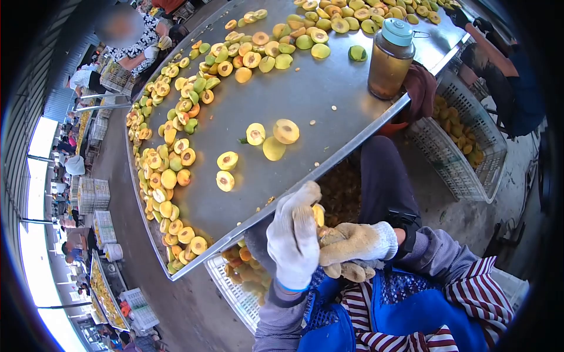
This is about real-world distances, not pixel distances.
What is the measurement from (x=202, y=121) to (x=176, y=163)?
191mm

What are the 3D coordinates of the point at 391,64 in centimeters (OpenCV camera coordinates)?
(23.2, -22.5, 26.2)

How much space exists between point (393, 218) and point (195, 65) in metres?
1.03

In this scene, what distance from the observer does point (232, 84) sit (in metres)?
0.61

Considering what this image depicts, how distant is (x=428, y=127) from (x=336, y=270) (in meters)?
0.70

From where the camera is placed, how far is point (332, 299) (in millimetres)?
254

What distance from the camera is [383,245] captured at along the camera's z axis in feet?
0.65

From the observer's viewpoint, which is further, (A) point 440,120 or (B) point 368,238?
(A) point 440,120

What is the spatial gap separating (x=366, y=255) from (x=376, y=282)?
6.4cm

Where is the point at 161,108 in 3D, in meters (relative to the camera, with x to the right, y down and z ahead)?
(-0.618, -0.353, 0.764)

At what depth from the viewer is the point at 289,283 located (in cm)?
21.7

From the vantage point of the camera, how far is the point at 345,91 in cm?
45.9

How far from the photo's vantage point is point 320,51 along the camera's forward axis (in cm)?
47.2

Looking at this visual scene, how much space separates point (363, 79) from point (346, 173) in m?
0.44

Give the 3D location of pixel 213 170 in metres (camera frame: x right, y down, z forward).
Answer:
(-0.222, -0.014, 0.594)

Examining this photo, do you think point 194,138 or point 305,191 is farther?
point 194,138

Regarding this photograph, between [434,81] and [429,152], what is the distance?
47.7 cm

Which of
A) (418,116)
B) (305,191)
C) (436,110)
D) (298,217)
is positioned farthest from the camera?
(436,110)

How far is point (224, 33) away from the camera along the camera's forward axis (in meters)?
0.69

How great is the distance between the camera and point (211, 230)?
0.57 m

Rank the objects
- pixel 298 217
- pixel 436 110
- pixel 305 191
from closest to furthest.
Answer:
pixel 298 217
pixel 305 191
pixel 436 110

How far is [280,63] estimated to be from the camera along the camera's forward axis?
0.52 meters
